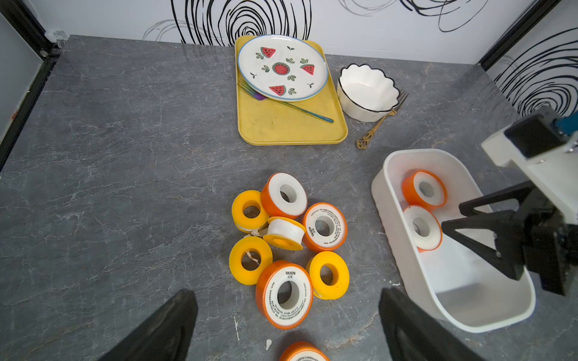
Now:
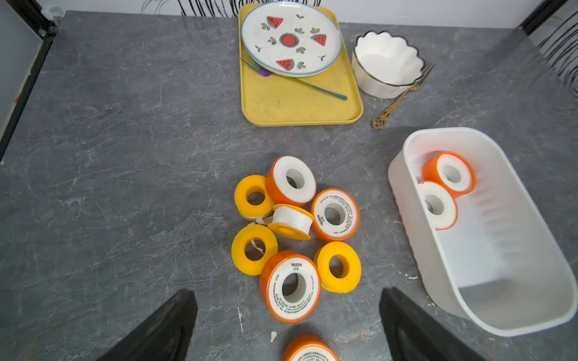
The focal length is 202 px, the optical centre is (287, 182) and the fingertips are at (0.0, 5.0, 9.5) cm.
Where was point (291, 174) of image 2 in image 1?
[284, 189]
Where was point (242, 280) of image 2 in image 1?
[238, 290]
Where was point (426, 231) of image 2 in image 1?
[406, 241]
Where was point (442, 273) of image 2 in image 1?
[421, 279]
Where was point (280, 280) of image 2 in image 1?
[276, 288]
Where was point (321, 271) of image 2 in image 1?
[313, 279]
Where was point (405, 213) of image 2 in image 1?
[387, 225]
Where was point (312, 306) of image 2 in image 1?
[305, 312]
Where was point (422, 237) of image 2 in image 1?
[403, 247]
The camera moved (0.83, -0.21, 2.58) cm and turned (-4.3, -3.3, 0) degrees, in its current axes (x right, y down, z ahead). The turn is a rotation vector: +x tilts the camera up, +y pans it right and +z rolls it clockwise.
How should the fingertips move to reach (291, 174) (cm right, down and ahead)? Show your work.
Same point in image 1: (284, 189)
Lens distortion: small
Corrected for the turn = (284, 189) rotated by (4.3, 3.3, 0) degrees = (296, 174)
Parallax in x = 296 - 291 = 5 px, too small to triangulate
Estimated depth ≈ 29.5 cm
Right of the camera ≈ 0.6 cm
Down from the camera ≈ -1.0 cm
Offset = (right, down, depth) - fingertips = (0.6, -1.0, 29.5) - (0.0, 5.0, 9.5) = (0.6, -6.0, 20.0) cm
Is that point where the fingertips would close? no
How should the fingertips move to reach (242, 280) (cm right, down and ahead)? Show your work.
Same point in image 1: (238, 290)
Lens distortion: small
Corrected for the turn = (238, 290) rotated by (4.3, 3.3, 0) degrees = (252, 270)
Parallax in x = 252 - 242 = 10 px
Pixels from centre = 252 - 287 = -35 px
Depth = (focal length · move right - pixels from centre · move ahead) / parallax = (202 · 0.83 - (-35) · 2.58) / 10 = (167.66 - (-90.3)) / 10 = 257.96 / 10 = 25.8 cm
Right of the camera ≈ -5.6 cm
Down from the camera ≈ 11.7 cm
Offset = (right, down, depth) - fingertips = (-5.6, 11.7, 25.8) - (0.0, 5.0, 9.5) = (-5.6, 6.7, 16.3) cm
Is that point where the fingertips would close? no
